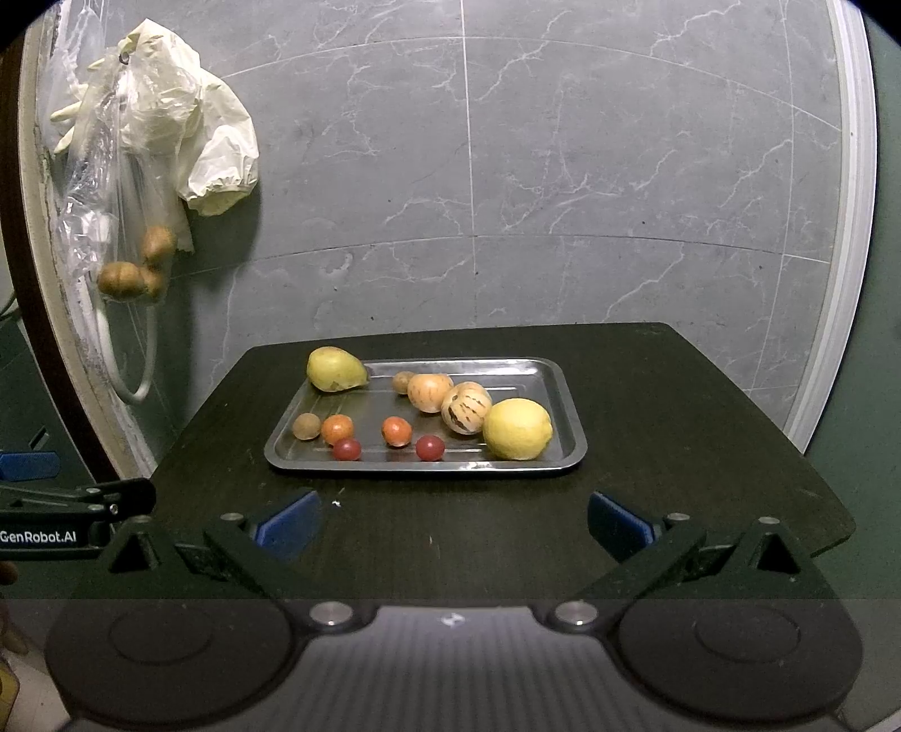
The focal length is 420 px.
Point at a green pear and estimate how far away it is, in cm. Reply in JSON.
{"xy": [334, 369], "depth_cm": 43.8}
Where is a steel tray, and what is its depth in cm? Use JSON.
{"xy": [555, 379], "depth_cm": 43.3}
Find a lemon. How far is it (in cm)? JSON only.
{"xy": [516, 428], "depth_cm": 32.9}
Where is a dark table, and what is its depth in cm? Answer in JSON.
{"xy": [676, 423], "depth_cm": 39.3}
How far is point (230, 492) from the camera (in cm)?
32.9
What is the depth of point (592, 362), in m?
0.510
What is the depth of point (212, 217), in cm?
51.0
